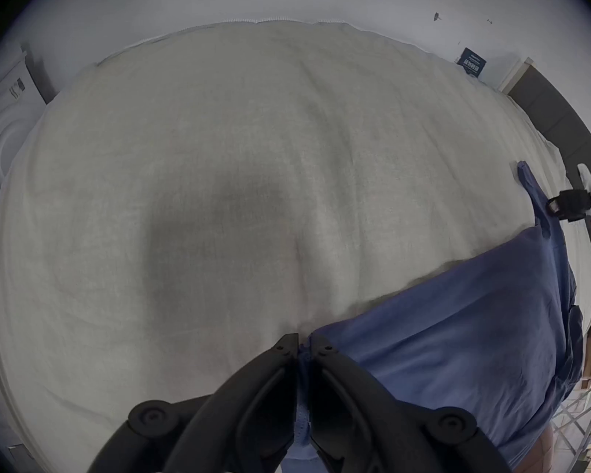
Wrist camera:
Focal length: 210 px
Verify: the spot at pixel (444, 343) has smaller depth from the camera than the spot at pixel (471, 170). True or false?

True.

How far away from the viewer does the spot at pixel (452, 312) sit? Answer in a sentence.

By my estimate, the spot at pixel (452, 312) is 0.120 metres from the camera.

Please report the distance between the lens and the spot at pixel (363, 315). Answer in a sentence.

Measured from the camera, the spot at pixel (363, 315) is 0.120 metres away.

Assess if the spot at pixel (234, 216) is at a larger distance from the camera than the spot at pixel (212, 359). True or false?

True.

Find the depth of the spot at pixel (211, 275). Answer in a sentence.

The estimated depth of the spot at pixel (211, 275) from the camera is 0.122 metres.

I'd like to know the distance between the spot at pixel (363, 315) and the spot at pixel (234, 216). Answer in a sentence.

The direct distance between the spot at pixel (363, 315) and the spot at pixel (234, 216) works out to 0.107 metres.

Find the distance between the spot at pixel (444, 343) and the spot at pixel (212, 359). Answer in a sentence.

The straight-line distance between the spot at pixel (444, 343) and the spot at pixel (212, 359) is 0.160 metres.

